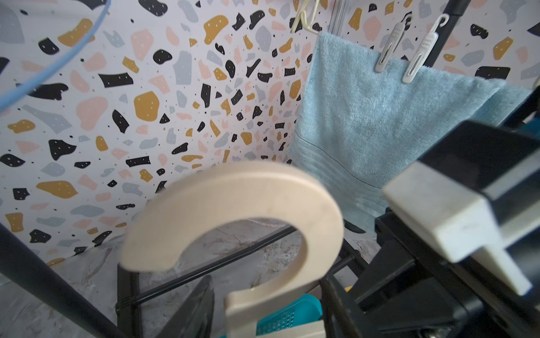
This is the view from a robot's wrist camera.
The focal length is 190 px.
tip-to-light-blue towel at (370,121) offset (centimeters): right: 17.9 / up: 1.9 / forward: 26.8
